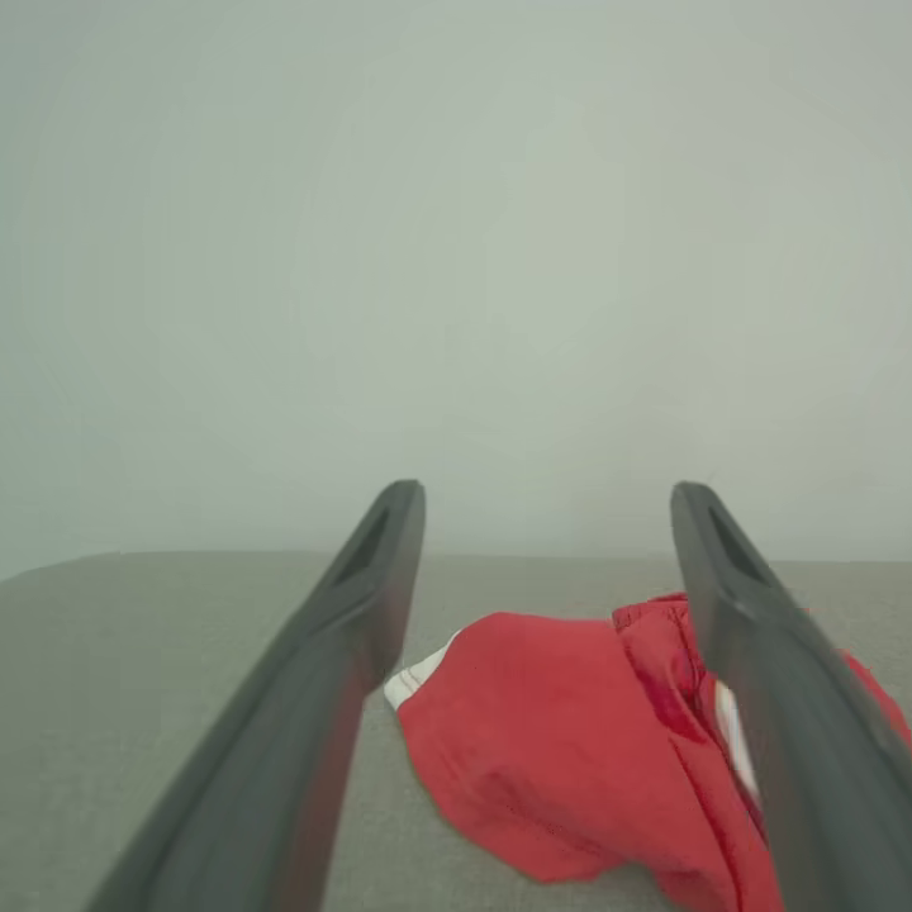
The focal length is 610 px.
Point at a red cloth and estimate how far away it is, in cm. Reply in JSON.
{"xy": [568, 755], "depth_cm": 23.4}
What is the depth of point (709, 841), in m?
0.213
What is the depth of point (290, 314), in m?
0.566
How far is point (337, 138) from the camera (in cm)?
51.9
